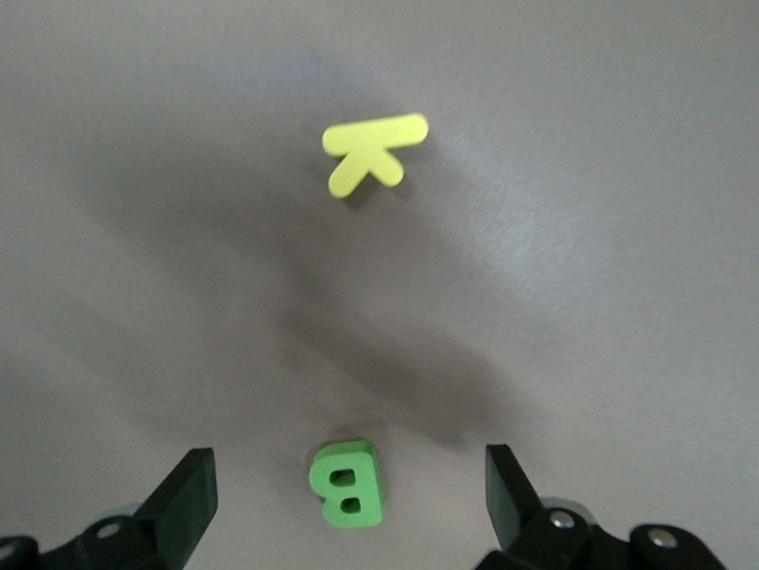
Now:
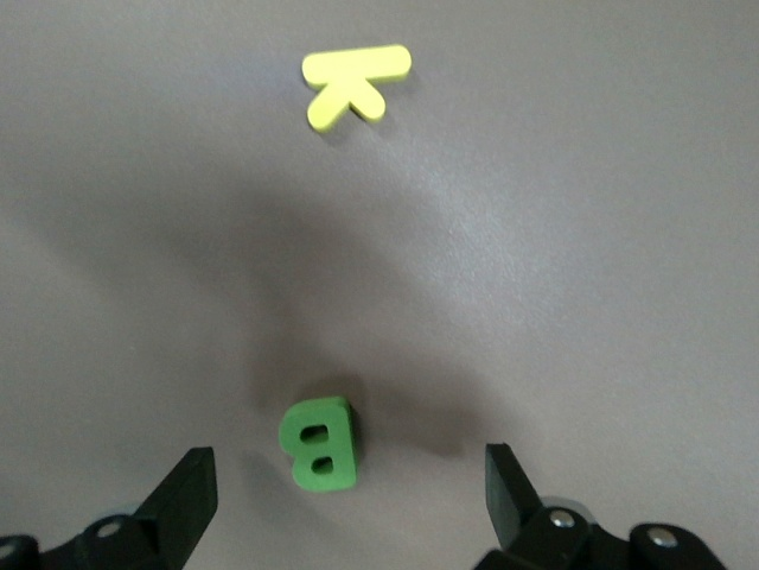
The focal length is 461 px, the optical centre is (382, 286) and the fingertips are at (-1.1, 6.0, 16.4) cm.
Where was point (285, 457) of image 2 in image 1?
[316, 497]
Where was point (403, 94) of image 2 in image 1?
[421, 159]
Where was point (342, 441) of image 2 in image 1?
[368, 483]
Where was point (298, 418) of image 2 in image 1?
[327, 462]
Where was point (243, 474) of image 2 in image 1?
[278, 509]
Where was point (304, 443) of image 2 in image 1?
[333, 485]
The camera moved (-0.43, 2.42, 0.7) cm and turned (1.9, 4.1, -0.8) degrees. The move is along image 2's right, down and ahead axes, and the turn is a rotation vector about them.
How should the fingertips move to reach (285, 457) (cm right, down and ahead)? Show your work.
In image 1: (316, 497)
Lens distortion: small
Corrected for the turn = (316, 497) rotated by (-1.9, -4.1, 0.8) degrees = (277, 518)
Disparity in y = 518 - 457 = 61 px
Pixels from centre = 518 - 286 = 232 px
Depth = (focal length * move down - pixels from centre * move ahead) / disparity = (461 * 2.42 - 232 * 0.7) / 61 = (1115.62 - 162.4) / 61 = 953.22 / 61 = 15.6 cm
Right of the camera = (x - centre x) * depth / focal length = (285 - 382) * 15.6 / 461 = -3.3 cm
Down from the camera = (y - centre y) * depth / focal length = (457 - 286) * 15.6 / 461 = 5.8 cm
Offset = (right, down, depth) - fingertips = (-3.3, 5.8, 15.6) - (-1.1, 6.0, 16.4) = (-2.2, -0.2, -0.8) cm
Between the fingers? maybe
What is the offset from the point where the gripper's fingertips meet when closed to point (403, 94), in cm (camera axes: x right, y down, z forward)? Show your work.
In image 1: (421, 159)
Lens distortion: small
Corrected for the turn = (421, 159) rotated by (-1.9, -4.1, 0.8) degrees = (389, 176)
Disparity in y = 176 - 94 = 82 px
Pixels from centre = 176 - 286 = -110 px
Depth = (focal length * move down - pixels from centre * move ahead) / disparity = (461 * 2.42 - (-110) * 0.7) / 82 = (1115.62 - (-77)) / 82 = 1192.62 / 82 = 14.5 cm
Right of the camera = (x - centre x) * depth / focal length = (403 - 382) * 14.5 / 461 = 0.7 cm
Down from the camera = (y - centre y) * depth / focal length = (94 - 286) * 14.5 / 461 = -6.0 cm
Offset = (right, down, depth) - fingertips = (0.7, -6.0, 14.5) - (-1.1, 6.0, 16.4) = (1.8, -12.0, -1.9) cm
Between the fingers? no
